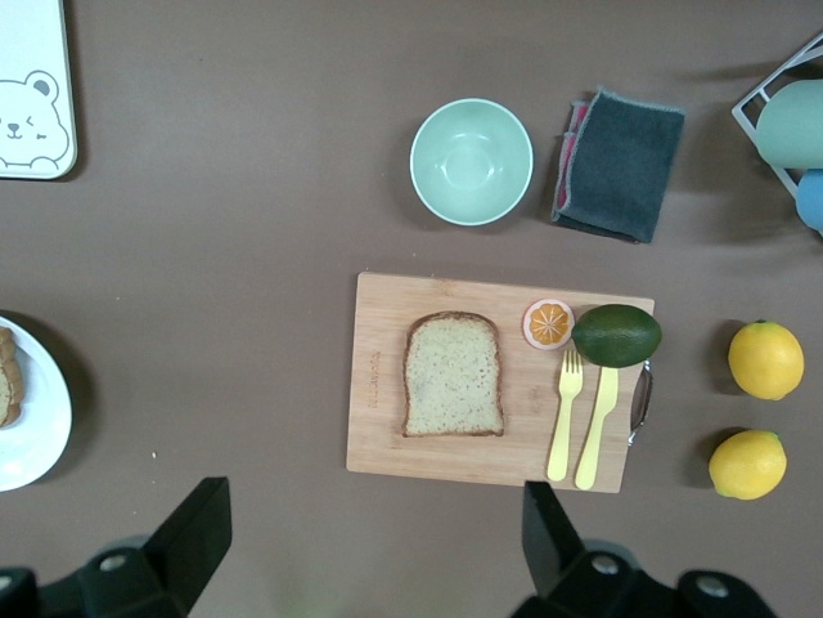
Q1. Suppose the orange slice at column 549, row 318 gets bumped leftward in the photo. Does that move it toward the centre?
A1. Yes

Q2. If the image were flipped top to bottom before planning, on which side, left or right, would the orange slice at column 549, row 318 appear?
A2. Right

